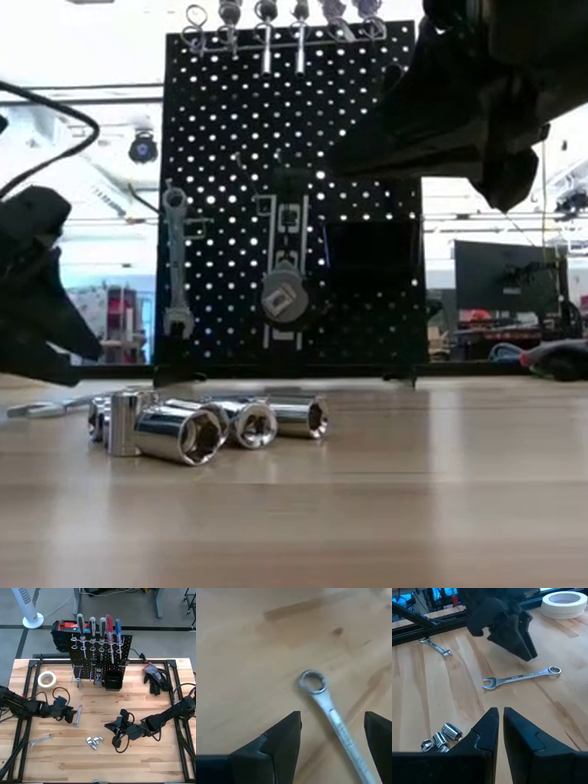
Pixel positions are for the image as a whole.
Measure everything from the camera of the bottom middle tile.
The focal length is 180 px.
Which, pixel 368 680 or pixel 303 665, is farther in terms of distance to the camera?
pixel 368 680

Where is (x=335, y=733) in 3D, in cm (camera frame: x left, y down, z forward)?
(-3.3, 3.8, 13.7)

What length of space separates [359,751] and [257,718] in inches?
3.34

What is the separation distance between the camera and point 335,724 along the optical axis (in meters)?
0.135

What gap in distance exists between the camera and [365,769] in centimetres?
12.7

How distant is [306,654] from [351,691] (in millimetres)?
55

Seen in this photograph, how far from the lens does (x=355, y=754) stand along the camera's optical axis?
0.129 metres

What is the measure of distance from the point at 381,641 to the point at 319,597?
96 mm

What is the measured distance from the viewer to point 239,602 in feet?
0.524

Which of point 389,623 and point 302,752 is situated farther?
point 389,623

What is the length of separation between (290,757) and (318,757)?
0.053 metres

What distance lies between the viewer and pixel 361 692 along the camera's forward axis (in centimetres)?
16.6

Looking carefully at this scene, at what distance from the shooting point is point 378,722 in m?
0.083

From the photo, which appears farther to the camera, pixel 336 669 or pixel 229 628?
pixel 336 669

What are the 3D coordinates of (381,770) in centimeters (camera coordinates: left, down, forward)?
(-4.2, 4.1, 7.9)

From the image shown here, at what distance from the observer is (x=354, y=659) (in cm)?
18.2

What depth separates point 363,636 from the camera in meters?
0.206
